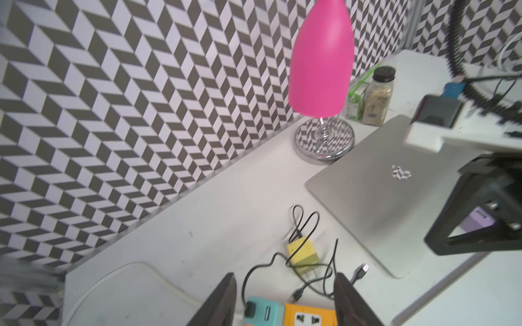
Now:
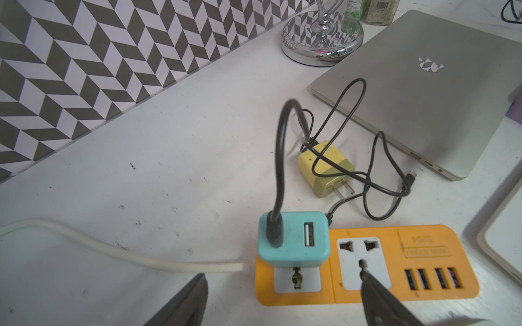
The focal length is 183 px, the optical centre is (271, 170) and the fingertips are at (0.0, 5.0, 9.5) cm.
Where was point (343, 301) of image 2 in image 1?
out of view
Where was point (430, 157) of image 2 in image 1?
[379, 257]
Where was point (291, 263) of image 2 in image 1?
out of view
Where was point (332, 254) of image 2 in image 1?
[286, 322]
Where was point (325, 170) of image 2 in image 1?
[296, 262]
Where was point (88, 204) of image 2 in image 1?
[166, 257]
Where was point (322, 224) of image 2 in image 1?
[275, 308]
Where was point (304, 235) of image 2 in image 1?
[265, 314]
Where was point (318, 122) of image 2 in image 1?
[305, 217]
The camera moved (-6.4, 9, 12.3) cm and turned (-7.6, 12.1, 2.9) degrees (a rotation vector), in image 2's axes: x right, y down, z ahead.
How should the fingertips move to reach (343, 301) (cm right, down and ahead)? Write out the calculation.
In image 1: out of view, so can't triangulate
Estimated depth ≈ 12.8 cm
Right of the camera ≈ 5.0 cm
Down from the camera ≈ 8.6 cm
From the fingertips = (right, down, depth) − fingertips = (5.0, 8.6, 12.8) − (0.0, 5.0, 9.5) = (5.0, 3.6, 3.3) cm
Between the fingers? no
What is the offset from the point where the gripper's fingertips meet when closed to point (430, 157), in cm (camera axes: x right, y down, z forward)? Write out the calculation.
In image 1: (379, 257)
Lens distortion: small
Without the rotation = (379, 257) rotated by (7.6, -12.1, -2.9) degrees = (331, 219)
Disparity in x = 331 − 430 = -99 px
Pixels from centre = 331 − 271 = 60 px
Depth = (focal length × move right − pixels from centre × move ahead) ÷ disparity = (183 × (-6.4) − 60 × 12.3) ÷ (-99) = (-1171.2 − 738) ÷ (-99) = -1909.2 ÷ (-99) = 19.3 cm
Right of the camera = (x − centre x) × depth ÷ focal length = (430 − 271) × 19.3 ÷ 183 = 16.8 cm
Down from the camera = (y − centre y) × depth ÷ focal length = (157 − 170) × 19.3 ÷ 183 = -1.4 cm
From the fingertips = (right, down, depth) − fingertips = (16.8, -1.4, 19.3) − (0.0, 5.0, 9.5) = (16.8, -6.4, 9.8) cm
Between the fingers? no
